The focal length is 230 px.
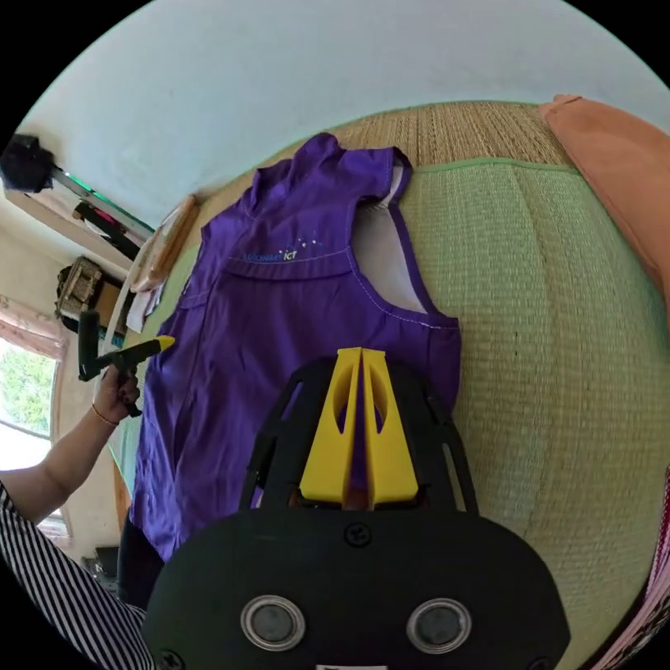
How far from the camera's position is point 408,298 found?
203 mm

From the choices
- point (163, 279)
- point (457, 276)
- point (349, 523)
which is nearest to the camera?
point (349, 523)

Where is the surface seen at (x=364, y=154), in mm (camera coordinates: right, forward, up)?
(37, 296, 280)

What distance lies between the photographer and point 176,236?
2.188 feet

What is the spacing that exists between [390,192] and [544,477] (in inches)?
13.33

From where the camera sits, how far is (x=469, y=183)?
8.52 inches

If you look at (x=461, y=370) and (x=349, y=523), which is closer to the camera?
(x=349, y=523)

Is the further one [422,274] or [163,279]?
[163,279]

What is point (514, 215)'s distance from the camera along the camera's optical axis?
0.176 meters

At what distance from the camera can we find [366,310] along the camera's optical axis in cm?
21.9

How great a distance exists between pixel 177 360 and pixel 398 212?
0.454m

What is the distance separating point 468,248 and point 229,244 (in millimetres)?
432

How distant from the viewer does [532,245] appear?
0.521ft

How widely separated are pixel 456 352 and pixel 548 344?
78 millimetres

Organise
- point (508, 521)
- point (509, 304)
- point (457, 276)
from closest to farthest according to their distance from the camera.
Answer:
point (508, 521) < point (509, 304) < point (457, 276)

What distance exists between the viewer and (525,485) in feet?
0.343

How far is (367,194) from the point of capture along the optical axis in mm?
270

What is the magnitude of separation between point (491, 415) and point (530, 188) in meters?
0.258

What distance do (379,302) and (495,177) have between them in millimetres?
222

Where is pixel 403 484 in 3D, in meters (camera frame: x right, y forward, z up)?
(0.019, 0.056, -0.044)

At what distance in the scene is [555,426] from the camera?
10.8cm

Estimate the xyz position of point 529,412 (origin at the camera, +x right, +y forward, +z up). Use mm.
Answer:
(142, 123, -54)

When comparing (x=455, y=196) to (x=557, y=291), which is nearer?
(x=557, y=291)
